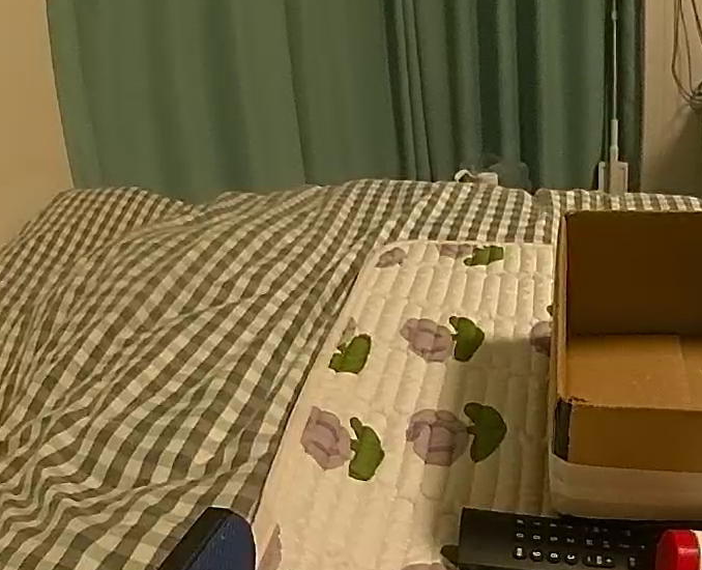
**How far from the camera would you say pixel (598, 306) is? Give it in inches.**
The camera is 17.5 in from pixel (598, 306).

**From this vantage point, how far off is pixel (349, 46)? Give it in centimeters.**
Maybe 197.2 cm.

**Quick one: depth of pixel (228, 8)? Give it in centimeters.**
Close to 134.7 cm.

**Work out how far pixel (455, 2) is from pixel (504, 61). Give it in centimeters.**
I'd say 29.4 cm.

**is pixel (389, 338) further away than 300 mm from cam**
yes

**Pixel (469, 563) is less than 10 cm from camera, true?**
no

